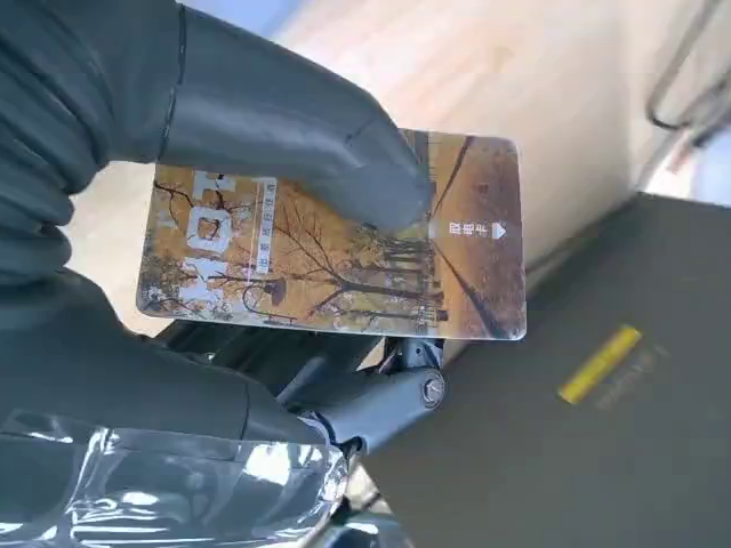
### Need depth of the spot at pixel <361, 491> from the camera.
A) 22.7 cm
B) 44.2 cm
B

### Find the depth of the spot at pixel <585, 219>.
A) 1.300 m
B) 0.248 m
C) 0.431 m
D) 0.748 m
C

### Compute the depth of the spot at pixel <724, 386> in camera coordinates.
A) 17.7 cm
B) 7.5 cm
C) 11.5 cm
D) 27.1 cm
D

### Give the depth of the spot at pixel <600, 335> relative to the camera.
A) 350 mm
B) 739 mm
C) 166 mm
A

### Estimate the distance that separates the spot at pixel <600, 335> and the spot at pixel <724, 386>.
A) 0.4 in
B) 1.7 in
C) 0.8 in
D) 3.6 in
D

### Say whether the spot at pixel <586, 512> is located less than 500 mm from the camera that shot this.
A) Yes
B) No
A

